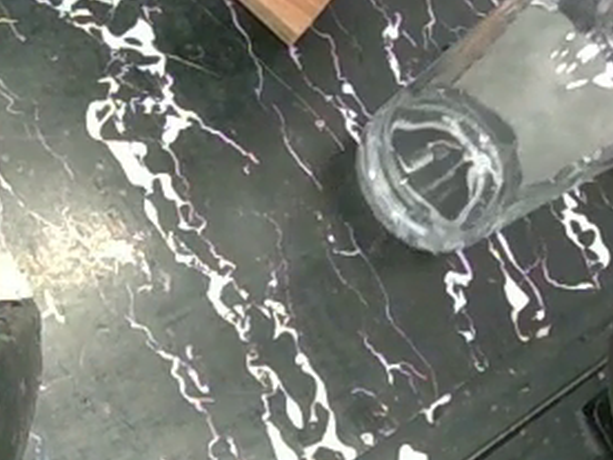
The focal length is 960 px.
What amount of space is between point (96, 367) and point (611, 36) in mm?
261

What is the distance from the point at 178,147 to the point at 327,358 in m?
0.131

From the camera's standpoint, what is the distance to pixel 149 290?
460 millimetres

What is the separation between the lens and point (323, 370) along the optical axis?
490mm

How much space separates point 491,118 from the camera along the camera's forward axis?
384 millimetres

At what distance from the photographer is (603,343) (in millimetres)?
586

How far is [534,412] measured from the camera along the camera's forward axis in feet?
1.795

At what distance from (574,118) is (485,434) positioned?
0.227m

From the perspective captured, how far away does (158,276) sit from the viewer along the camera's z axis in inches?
18.27

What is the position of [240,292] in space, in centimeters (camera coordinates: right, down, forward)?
(-3.2, 3.1, 48.1)

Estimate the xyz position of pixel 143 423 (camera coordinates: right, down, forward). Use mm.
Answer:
(-73, 87, 439)

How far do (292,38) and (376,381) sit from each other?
0.193 metres

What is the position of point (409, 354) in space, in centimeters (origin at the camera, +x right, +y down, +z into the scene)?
(5.6, 6.7, 51.7)

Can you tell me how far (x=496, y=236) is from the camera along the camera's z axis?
22.48 inches

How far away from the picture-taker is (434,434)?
1.679 ft

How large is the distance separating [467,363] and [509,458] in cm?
5.7

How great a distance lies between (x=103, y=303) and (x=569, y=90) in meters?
0.229

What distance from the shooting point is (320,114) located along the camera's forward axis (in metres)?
0.538
